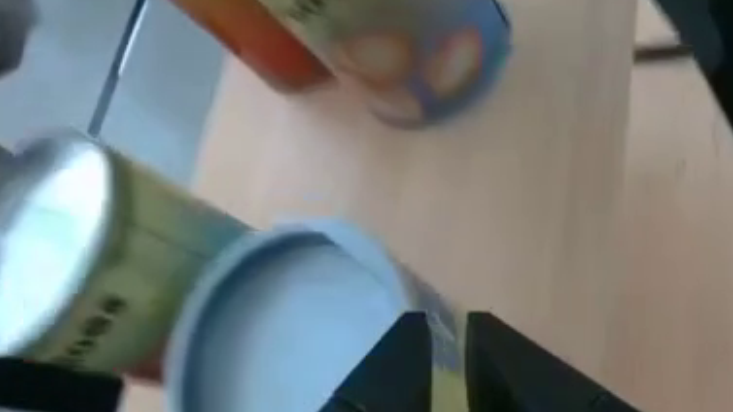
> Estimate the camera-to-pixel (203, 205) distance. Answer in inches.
7.7in.
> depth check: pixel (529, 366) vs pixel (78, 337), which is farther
I think pixel (78, 337).
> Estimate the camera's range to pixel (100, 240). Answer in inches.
I'd say 6.3in.
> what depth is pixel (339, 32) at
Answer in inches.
Close to 7.8in.
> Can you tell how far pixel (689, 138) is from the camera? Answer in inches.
13.1in or so.
